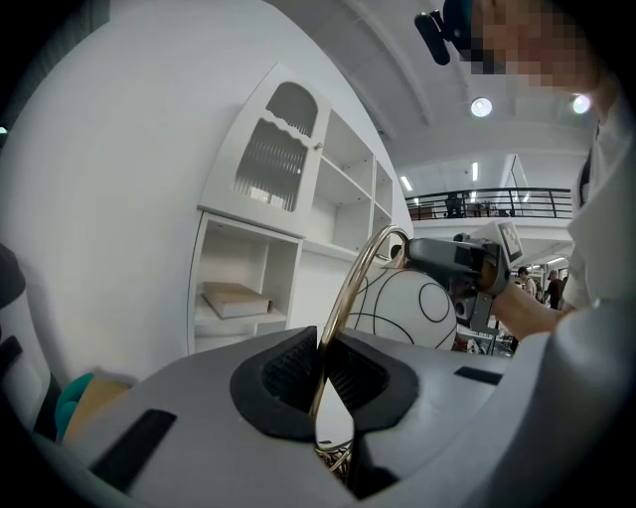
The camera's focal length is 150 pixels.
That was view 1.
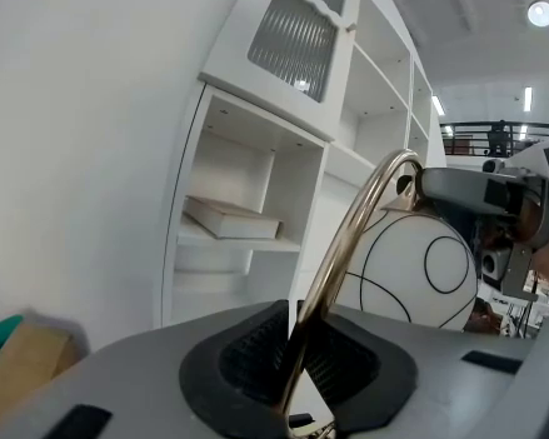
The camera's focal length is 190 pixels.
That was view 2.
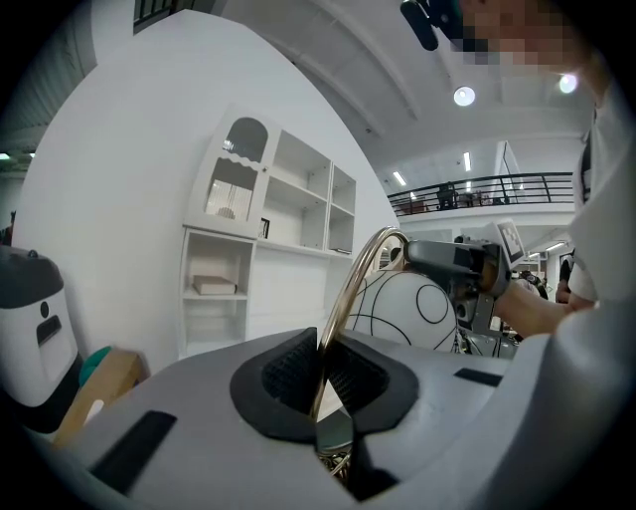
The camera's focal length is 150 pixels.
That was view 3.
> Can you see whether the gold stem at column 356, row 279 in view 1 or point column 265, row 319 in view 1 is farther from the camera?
Point column 265, row 319 in view 1
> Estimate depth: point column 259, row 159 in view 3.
59.7 centimeters
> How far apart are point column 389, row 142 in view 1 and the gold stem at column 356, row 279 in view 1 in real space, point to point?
576.2 centimeters
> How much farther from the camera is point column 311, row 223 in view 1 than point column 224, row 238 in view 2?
45.4 centimeters
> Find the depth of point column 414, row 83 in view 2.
67.1 centimeters
